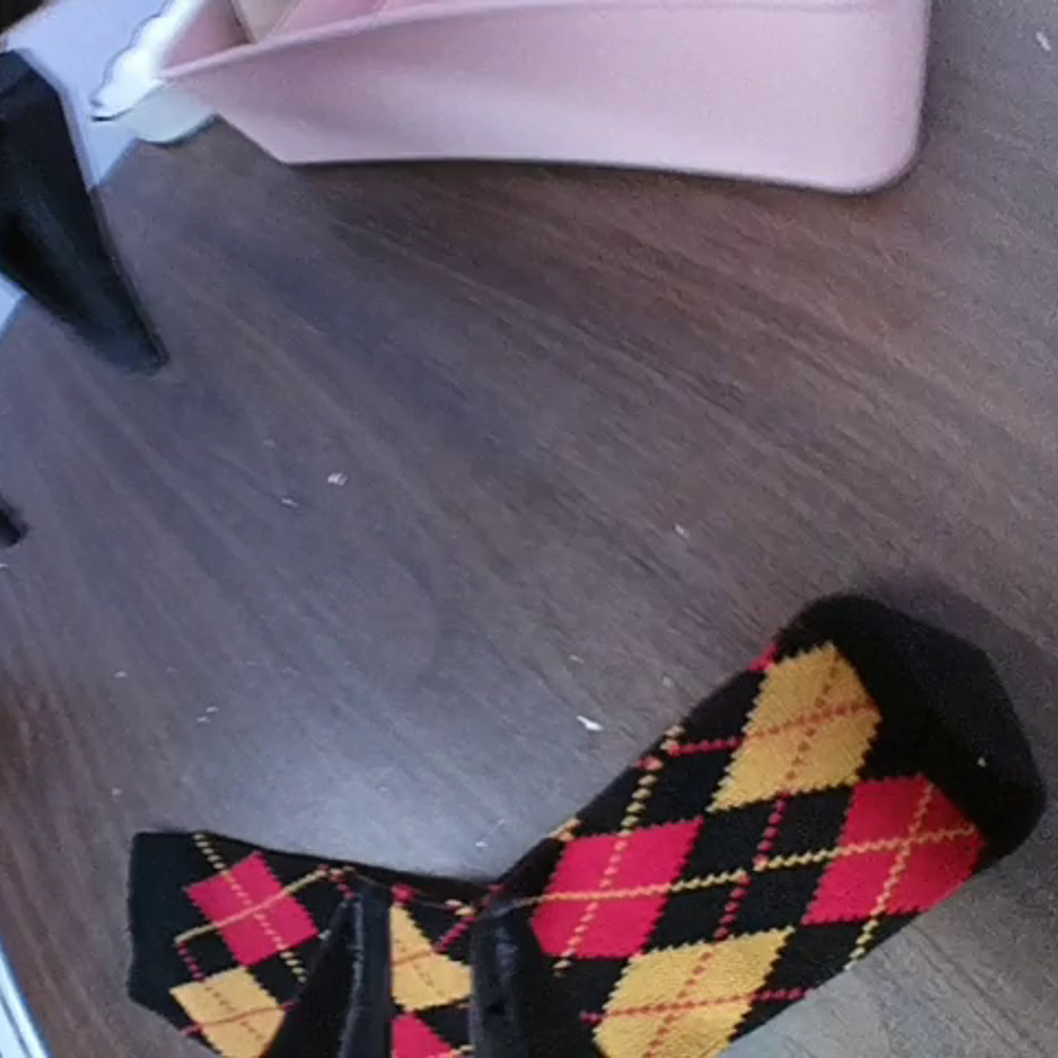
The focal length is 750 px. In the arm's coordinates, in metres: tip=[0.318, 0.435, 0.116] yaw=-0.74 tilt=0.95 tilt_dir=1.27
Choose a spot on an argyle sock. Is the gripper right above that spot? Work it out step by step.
Argyle sock: pixel (832, 794)
Spot straight below the gripper: (623, 874)
Gap right in the picture ~ 0.052 m
Gap up in the picture ~ 0.013 m
Picture right, in the arm's axes = (cos(yaw), sin(yaw)) = (cos(-0.74), sin(-0.74)) = (0.738, -0.674)
Picture up, in the arm's axes = (-sin(yaw), cos(yaw)) = (0.674, 0.738)
Move = gap right * picture right + gap up * picture up = 0.052 * (0.738, -0.674) + 0.013 * (0.674, 0.738) = (0.047, -0.025) m
Goal = tip + move = (0.318, 0.435) + (0.047, -0.025) = (0.365, 0.410) m
Distance to move = sqrt(0.047**2 + (-0.025)**2) = 0.053 m
Lined up (within 0.02 m)? 0.053 >= 0.02, so no
